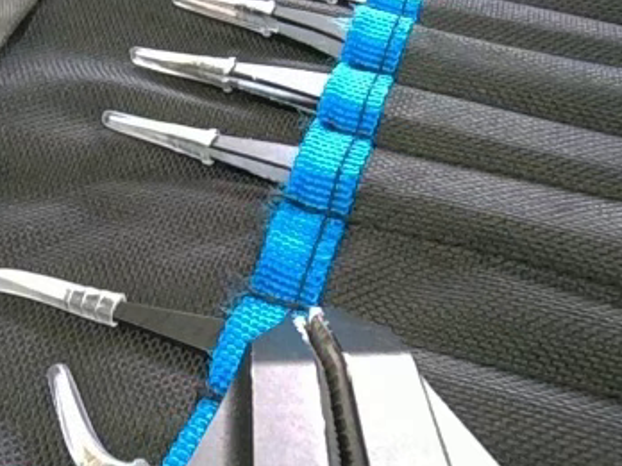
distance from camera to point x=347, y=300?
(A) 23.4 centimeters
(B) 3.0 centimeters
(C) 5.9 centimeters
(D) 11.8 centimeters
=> D
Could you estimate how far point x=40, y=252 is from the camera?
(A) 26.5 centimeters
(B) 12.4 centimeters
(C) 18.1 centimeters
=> B
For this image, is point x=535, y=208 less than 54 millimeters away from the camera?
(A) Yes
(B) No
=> B
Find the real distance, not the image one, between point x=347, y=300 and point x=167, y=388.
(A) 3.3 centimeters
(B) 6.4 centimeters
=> A
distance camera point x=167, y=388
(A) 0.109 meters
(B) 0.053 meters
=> A
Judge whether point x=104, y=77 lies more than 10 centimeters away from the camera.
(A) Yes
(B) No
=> A
